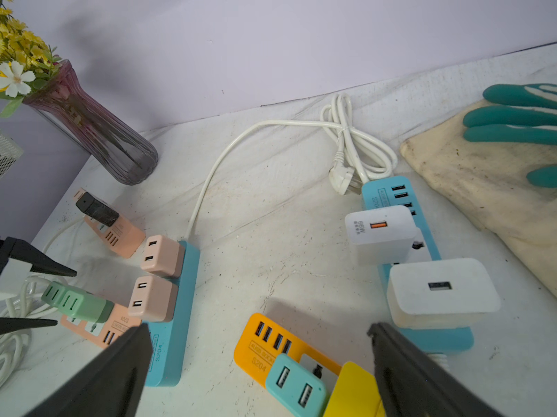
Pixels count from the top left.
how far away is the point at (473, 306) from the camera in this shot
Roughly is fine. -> 0.15 meters
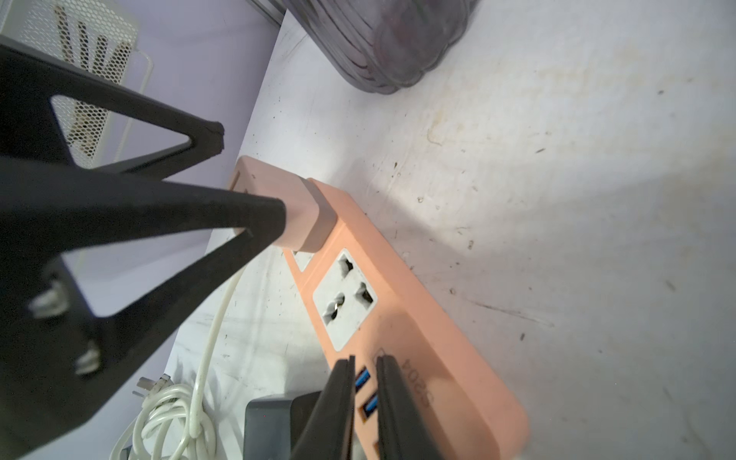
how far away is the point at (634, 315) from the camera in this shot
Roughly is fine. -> 0.08 meters
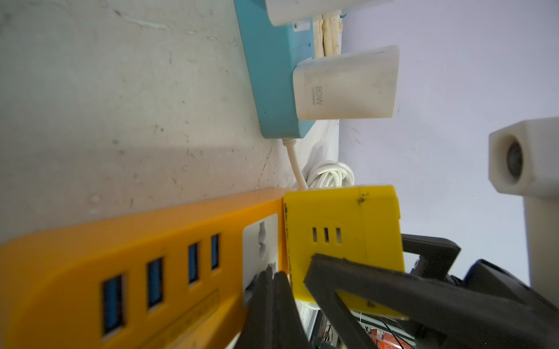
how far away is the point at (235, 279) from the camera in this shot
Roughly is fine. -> 0.08 meters
